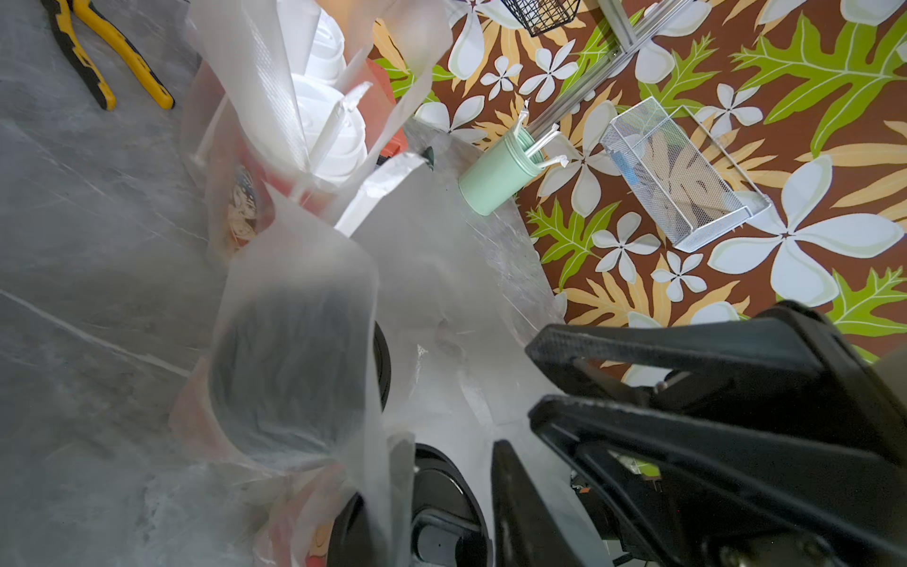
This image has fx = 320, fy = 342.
Identify whichever of the white strip at x=77, y=331 and the long white straw at x=536, y=146 lies farther from the camera.
The long white straw is further.
Set the gripper width for the green cup at x=502, y=172: how wide is it?
Roughly 3.9 inches.
What is the distance between the camera and the green cup at x=502, y=172?
25.0 inches, roughly.
